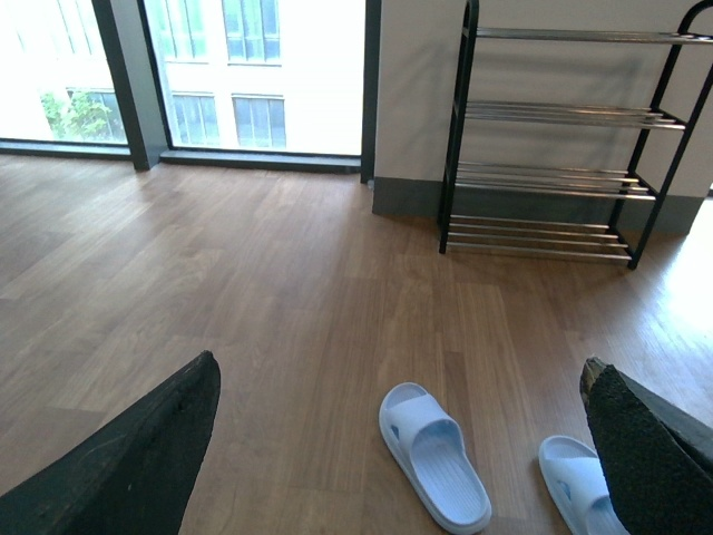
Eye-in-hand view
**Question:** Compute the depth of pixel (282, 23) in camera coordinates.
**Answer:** 158.5 centimetres

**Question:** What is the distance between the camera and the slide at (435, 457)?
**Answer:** 60.4 centimetres

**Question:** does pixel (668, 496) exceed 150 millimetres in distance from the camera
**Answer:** no

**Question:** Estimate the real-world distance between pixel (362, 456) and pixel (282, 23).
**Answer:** 151.8 centimetres

